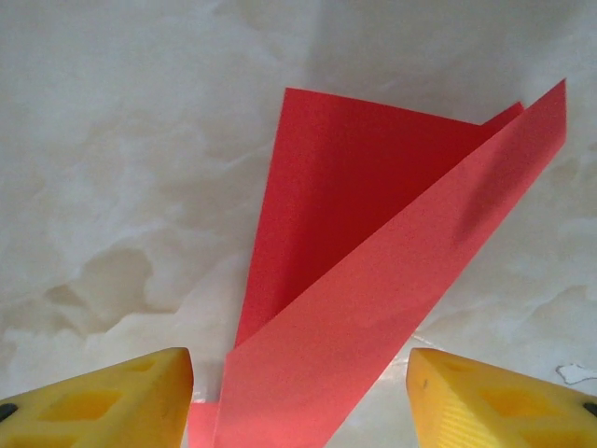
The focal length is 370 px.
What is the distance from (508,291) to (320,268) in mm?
62

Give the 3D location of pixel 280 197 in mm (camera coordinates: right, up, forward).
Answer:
(-6, 10, 117)

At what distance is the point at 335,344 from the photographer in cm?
11.1

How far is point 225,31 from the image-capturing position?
11.1 cm

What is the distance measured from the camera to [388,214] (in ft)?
0.38

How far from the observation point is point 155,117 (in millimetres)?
116

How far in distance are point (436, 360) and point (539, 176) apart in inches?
2.79

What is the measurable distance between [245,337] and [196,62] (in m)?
0.09

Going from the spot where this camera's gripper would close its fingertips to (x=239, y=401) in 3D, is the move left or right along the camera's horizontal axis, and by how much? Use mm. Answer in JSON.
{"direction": "left", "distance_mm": 19}

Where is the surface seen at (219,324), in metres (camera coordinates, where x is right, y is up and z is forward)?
(-0.027, -0.033, 0.126)

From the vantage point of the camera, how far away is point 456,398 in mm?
67

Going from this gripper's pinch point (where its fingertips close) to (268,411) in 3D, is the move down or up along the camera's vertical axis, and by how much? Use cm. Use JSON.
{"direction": "down", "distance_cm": 2.3}

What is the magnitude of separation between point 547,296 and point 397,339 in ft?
0.17

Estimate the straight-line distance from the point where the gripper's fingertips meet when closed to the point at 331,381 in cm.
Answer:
2.7

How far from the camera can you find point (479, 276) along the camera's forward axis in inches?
4.66

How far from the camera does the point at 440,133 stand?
0.11m

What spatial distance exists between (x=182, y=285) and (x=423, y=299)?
3.07 inches

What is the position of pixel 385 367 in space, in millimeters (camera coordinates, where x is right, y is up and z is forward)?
(28, -44, 116)

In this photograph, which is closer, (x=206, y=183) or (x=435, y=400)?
(x=435, y=400)

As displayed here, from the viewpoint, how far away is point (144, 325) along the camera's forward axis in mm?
127

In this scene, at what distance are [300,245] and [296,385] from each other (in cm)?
4.3

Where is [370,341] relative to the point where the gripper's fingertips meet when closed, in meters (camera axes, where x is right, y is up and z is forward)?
(0.021, 0.001, 0.019)

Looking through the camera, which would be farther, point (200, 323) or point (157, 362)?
point (200, 323)

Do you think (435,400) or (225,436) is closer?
(435,400)

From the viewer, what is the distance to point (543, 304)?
11.9 centimetres
